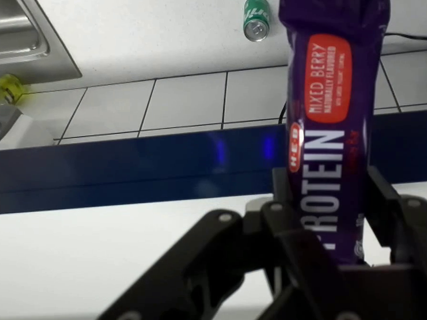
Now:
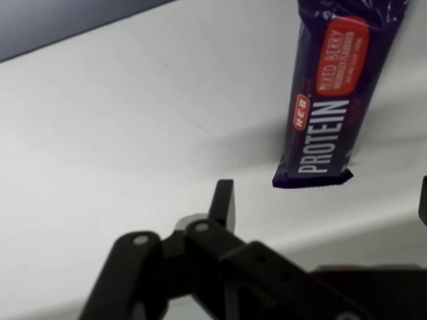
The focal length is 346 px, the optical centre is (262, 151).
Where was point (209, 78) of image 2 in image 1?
hidden
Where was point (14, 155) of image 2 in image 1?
[165, 233]
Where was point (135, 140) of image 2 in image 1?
hidden
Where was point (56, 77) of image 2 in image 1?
[214, 208]
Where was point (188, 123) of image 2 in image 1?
hidden
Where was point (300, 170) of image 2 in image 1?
hidden
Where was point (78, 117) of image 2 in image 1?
hidden
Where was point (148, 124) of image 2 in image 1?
hidden
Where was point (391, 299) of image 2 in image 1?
on the gripper
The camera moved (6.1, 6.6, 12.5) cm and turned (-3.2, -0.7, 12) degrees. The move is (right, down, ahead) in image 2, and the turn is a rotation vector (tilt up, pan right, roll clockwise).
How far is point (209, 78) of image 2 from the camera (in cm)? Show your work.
In image 1: hidden, so can't triangulate
Depth by eye ≈ 15.7 cm
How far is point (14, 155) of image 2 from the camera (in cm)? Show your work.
In image 1: (165, 233)
Lens distortion: small
With the camera's turn undone = (165, 233) rotated by (3.2, 0.7, -12) degrees = (188, 230)
Disparity in x = 188 − 14 = 174 px
Pixels from centre = 188 − 262 = -74 px
Depth = (focal length × move right − pixels from centre × move ahead) ÷ disparity = (346 × 6.1 − (-74) × 12.5) ÷ 174 = (2110.6 − (-925)) ÷ 174 = 3035.6 ÷ 174 = 17.4 cm
